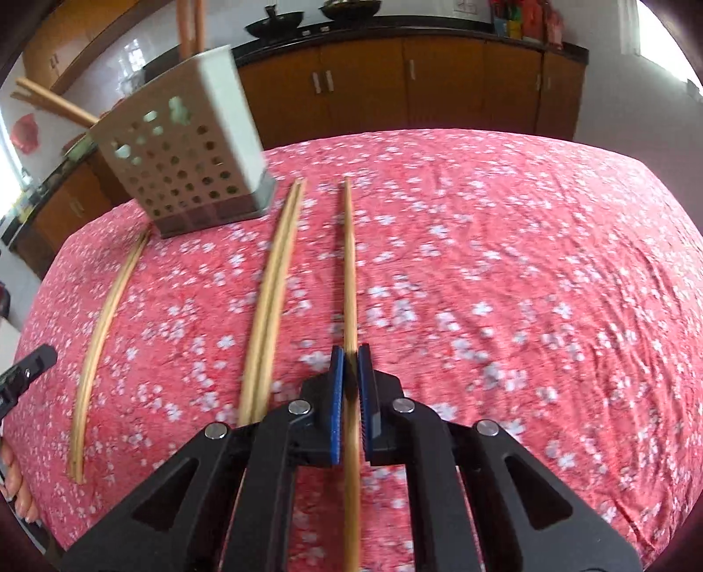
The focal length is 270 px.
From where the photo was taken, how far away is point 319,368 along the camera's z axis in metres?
0.129

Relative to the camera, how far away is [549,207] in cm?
17.8

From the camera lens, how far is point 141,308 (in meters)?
0.173

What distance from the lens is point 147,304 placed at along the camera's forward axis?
0.174m

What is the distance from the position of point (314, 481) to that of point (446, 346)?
90mm

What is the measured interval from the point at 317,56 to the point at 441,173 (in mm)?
1111

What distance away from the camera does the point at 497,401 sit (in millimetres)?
105

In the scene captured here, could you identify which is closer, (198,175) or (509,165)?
(198,175)

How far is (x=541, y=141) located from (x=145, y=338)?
478 mm

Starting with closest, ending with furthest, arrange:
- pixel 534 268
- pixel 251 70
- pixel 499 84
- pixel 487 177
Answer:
1. pixel 534 268
2. pixel 487 177
3. pixel 251 70
4. pixel 499 84

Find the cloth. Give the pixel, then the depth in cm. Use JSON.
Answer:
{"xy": [505, 264], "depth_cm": 15.0}

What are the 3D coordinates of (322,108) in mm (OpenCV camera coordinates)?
(-132, -826, 1067)

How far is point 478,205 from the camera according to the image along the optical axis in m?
0.186

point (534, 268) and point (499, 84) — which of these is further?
point (499, 84)

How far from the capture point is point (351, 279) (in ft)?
0.505

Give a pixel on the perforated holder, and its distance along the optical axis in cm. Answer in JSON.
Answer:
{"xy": [189, 163], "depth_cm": 16.5}

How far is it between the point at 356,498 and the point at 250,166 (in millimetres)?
222

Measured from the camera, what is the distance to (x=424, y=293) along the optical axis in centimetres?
14.7

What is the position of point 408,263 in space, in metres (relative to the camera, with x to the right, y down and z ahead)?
(0.035, -0.014, 0.161)
